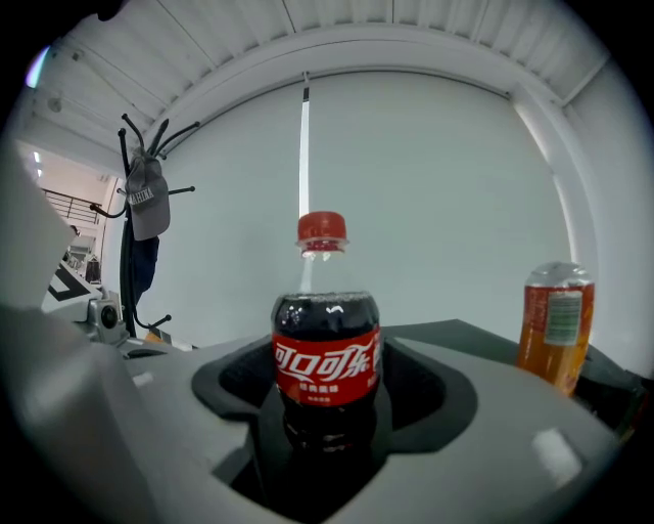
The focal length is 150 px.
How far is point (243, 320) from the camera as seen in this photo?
0.645 meters

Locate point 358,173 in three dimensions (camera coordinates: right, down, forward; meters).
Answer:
(0.129, -0.376, 0.597)

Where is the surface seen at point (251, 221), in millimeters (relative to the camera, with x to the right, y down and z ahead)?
(-355, -190, 670)

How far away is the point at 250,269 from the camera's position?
2.142 feet

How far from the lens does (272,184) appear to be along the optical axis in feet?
2.184

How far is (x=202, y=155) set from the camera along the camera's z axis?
32.10 inches

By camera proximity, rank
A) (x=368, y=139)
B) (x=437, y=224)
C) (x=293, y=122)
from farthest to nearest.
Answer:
(x=293, y=122)
(x=368, y=139)
(x=437, y=224)

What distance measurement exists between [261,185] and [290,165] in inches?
6.89

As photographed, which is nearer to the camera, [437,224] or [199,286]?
[437,224]

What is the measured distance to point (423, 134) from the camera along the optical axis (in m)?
0.551

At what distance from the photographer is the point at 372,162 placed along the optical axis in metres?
0.588

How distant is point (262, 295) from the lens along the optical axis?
2.083 ft

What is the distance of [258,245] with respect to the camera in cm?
65.4

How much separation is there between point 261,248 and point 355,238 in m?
0.406

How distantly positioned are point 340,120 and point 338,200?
482 millimetres

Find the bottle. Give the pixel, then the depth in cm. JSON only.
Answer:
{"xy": [327, 349], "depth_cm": 5.6}

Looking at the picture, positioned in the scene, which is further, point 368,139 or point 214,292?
point 214,292

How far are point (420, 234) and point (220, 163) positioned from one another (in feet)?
3.853

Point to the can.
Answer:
(553, 322)
